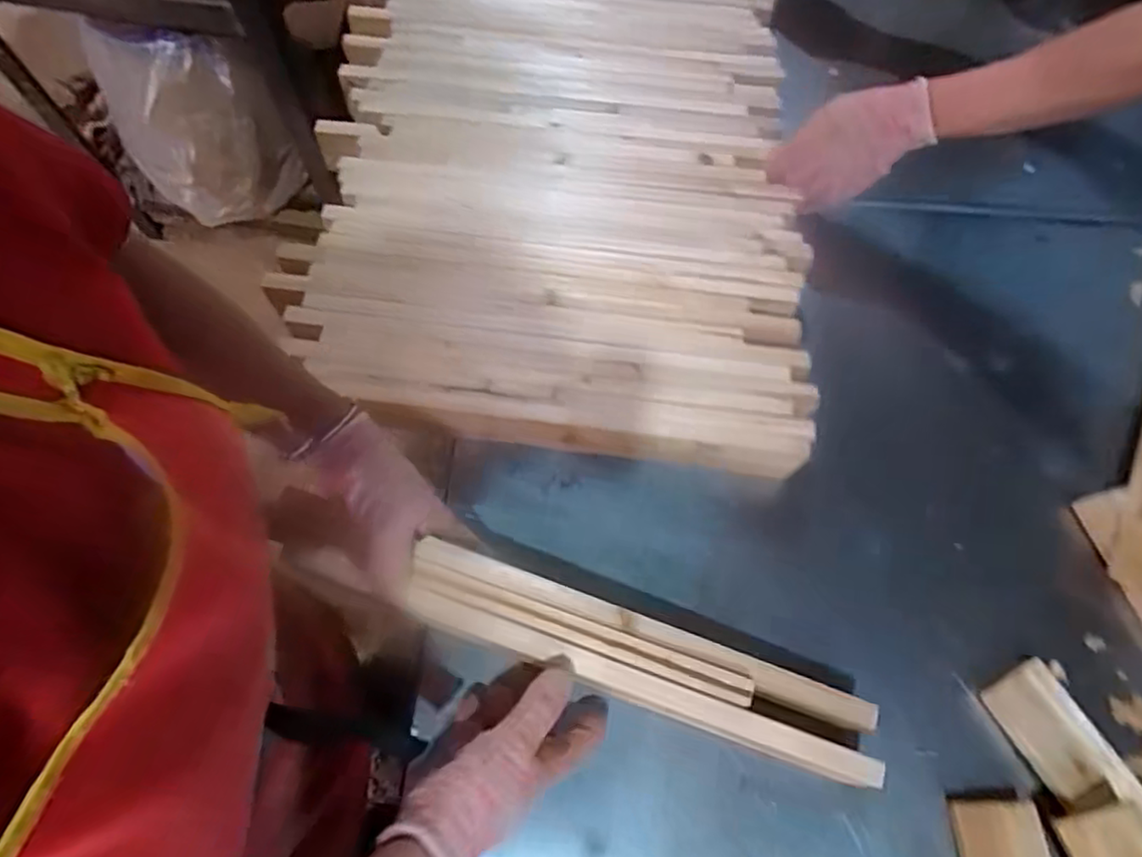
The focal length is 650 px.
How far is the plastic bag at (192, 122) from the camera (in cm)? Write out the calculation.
Opposite edges: (82, 18), (298, 192)
Real size ~ 56.3 cm
Size in pixels = sqrt((298 - 82)**2 + (192 - 18)**2) = 277 px
Depth = focal length * real size / size in pixels = 650 * 56.3 / 277 = 132.1 cm
